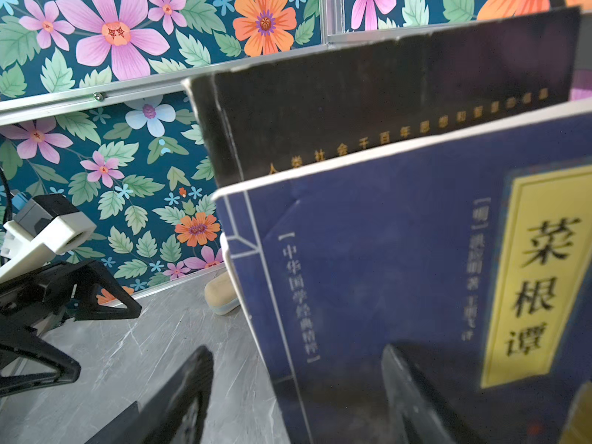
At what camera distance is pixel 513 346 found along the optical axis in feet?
0.30

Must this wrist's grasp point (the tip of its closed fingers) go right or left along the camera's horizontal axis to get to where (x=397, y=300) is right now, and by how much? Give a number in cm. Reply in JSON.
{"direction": "right", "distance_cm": 3.4}

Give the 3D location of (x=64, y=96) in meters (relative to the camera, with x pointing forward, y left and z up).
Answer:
(0.386, 0.366, 0.187)

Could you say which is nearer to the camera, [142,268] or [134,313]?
[134,313]

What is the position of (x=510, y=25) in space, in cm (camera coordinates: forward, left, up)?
(7.8, -6.9, 5.9)

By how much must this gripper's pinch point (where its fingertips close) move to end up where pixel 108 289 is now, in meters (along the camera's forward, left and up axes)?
(0.205, 0.224, -0.028)

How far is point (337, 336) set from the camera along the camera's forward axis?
0.09 meters

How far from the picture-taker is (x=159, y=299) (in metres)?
0.56

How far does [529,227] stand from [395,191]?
0.04 m

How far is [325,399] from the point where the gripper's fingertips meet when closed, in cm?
2.1

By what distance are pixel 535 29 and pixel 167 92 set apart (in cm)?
49.2

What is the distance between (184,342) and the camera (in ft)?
1.56

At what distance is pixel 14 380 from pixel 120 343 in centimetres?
32.6

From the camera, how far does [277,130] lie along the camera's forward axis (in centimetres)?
7.3

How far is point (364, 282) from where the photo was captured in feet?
0.25

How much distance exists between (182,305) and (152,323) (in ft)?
0.21

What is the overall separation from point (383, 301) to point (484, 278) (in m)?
0.03

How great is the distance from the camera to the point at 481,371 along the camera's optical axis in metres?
0.10

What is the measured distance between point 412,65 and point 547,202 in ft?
0.17

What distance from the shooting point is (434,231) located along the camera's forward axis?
0.231 ft

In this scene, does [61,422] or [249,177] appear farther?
[61,422]

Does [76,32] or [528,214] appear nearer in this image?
[528,214]

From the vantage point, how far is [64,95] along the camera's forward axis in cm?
38.6

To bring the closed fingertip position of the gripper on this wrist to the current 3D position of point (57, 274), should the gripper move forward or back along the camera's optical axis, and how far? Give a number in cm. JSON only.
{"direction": "forward", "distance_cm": 17.1}

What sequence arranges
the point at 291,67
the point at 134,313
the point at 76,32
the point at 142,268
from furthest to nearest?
the point at 142,268 > the point at 76,32 > the point at 134,313 > the point at 291,67

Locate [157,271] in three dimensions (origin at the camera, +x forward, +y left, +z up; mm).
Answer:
(651, 361, -120)

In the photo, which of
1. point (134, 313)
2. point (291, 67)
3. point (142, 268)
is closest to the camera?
point (291, 67)
